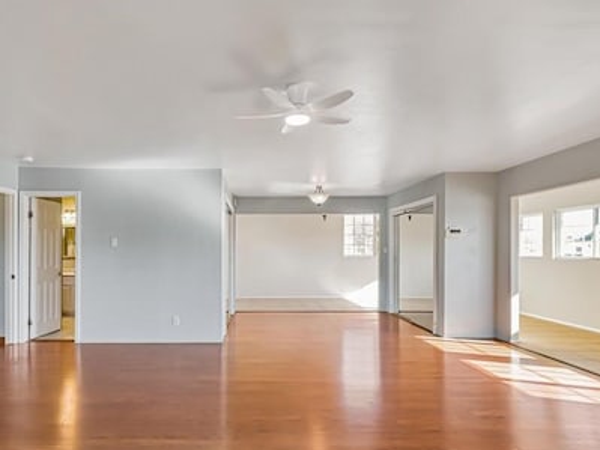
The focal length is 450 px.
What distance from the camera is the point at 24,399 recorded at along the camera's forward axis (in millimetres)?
3601

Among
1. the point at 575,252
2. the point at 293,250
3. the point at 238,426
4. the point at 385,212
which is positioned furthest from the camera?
the point at 293,250

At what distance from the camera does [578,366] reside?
17.6 ft

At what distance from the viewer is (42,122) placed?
3918mm

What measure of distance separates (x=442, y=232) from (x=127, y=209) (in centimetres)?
464

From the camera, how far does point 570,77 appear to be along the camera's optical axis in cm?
327

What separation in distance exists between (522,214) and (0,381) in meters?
9.44

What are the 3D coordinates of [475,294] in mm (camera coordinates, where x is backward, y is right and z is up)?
(-7034, 2577, -1049)

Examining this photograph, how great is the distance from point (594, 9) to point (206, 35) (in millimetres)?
1898

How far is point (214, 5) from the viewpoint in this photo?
7.03 feet

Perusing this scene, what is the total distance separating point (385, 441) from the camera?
3.07 meters

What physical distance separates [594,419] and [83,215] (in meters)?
5.97

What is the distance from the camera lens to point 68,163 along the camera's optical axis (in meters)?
5.71

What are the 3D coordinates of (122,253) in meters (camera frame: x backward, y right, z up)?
(-6.04, -2.47, -0.40)

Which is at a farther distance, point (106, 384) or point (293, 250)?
point (293, 250)

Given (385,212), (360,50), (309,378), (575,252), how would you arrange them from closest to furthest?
(360,50), (309,378), (575,252), (385,212)

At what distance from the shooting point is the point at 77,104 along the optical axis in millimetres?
3465

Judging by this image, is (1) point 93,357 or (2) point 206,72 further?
(1) point 93,357

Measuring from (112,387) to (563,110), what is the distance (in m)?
4.61

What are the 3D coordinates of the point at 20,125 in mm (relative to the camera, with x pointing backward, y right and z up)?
(-3983, -2592, 916)

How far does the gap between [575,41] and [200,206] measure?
181 inches

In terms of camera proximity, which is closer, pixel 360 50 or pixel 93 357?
pixel 360 50

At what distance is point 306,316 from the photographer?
9126 mm
